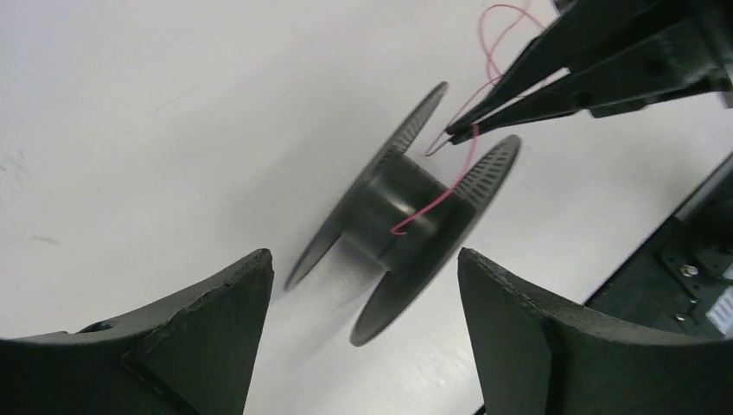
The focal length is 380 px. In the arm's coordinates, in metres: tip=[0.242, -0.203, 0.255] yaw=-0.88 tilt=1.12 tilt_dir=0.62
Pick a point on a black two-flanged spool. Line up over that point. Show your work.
Black two-flanged spool: at (395, 188)
Where the gripper would land: (338, 284)
Offset right in the picture ≈ 0.030 m
Offset up in the picture ≈ 0.058 m
Picture right, in the arm's axes = (cos(yaw), sin(yaw)) = (cos(-0.88), sin(-0.88)) = (0.637, -0.771)
Picture up, in the arm's axes = (-sin(yaw), cos(yaw)) = (0.771, 0.637)
Move = offset right × picture right + offset up × picture up = 0.030 × (0.637, -0.771) + 0.058 × (0.771, 0.637) = (0.064, 0.014) m
Goal = tip + move = (0.242, -0.203) + (0.064, 0.014) = (0.306, -0.189) m
Length of the move = √(0.064² + 0.014²) = 0.066 m
Lined up before the move (within 0.02 m)? 0.066 ≥ 0.02, so no
